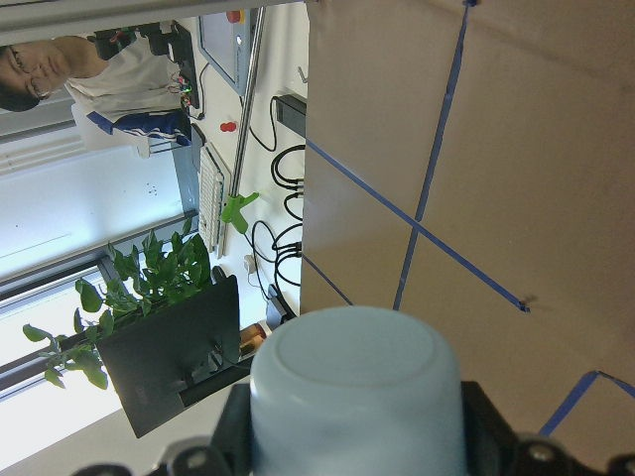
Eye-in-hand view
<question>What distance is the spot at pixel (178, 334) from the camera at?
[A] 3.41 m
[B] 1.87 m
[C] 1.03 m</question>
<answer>C</answer>
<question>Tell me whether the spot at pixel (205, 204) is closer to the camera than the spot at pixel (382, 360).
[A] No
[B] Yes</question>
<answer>A</answer>
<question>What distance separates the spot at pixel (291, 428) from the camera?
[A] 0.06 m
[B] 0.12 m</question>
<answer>B</answer>
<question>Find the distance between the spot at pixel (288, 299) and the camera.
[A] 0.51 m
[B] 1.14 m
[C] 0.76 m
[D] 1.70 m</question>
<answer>B</answer>
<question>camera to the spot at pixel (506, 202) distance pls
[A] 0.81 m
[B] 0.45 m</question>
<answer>B</answer>
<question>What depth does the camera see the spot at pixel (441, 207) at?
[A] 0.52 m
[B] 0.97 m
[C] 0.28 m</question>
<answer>A</answer>
